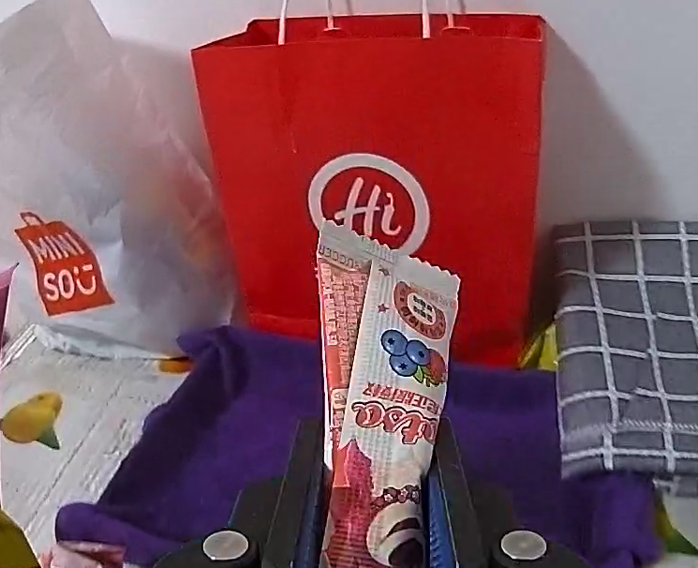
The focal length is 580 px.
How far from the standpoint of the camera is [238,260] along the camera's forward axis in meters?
0.446

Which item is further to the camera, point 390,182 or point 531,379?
point 531,379

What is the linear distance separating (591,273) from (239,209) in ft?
0.915

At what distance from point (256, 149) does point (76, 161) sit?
134 millimetres

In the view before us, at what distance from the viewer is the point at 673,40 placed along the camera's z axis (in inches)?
14.13

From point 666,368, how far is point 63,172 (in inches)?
17.96

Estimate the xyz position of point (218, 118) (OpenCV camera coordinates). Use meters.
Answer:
(-0.089, -0.112, 0.375)

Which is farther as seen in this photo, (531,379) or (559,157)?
(559,157)

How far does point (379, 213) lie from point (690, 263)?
26.3 centimetres

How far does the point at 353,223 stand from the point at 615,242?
0.732ft

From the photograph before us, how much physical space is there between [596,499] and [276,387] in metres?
0.259

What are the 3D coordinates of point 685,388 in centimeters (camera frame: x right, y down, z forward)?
(23.2, 7.3, 34.7)

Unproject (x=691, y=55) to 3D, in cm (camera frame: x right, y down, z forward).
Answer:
(26.0, -17.6, 36.1)

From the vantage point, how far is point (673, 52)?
0.365 meters

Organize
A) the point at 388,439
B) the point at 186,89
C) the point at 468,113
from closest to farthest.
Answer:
the point at 388,439 → the point at 468,113 → the point at 186,89

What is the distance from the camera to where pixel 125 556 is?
1.046ft

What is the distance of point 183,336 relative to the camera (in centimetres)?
47.8

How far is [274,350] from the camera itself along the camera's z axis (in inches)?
18.39

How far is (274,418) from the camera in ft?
1.432

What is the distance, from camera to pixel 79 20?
0.363m

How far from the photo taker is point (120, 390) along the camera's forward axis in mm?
475

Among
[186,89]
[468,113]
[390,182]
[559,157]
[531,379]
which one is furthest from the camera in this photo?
[186,89]
